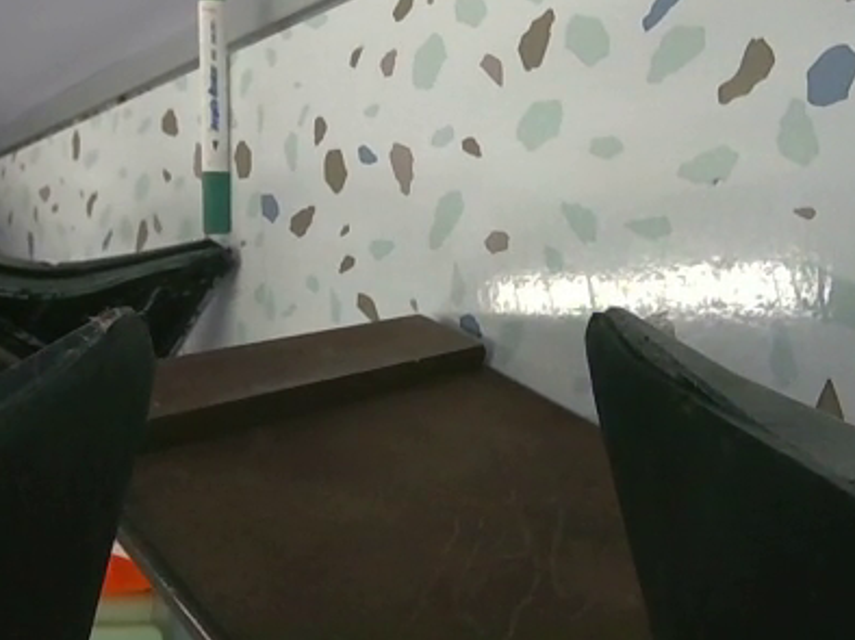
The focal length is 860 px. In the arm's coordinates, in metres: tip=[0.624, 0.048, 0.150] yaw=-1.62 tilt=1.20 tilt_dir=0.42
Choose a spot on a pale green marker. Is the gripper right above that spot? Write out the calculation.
Pale green marker: at (215, 146)
Where the gripper would land: (725, 318)
Offset right in the picture ≈ -0.252 m
Offset up in the picture ≈ 0.083 m
Picture right, in the arm's axes = (cos(yaw), sin(yaw)) = (cos(-1.62), sin(-1.62)) = (-0.049, -0.999)
Picture up, in the arm's axes = (-sin(yaw), cos(yaw)) = (0.999, -0.049)
Move = offset right · picture right + offset up · picture up = -0.252 · (-0.049, -0.999) + 0.083 · (0.999, -0.049) = (0.095, 0.248) m
Target = tip + move = (0.624, 0.048) + (0.095, 0.248) = (0.719, 0.296) m
Distance to move = √(0.095² + 0.248²) = 0.266 m
Lined up (within 0.02 m)? 0.266 ≥ 0.02, so no
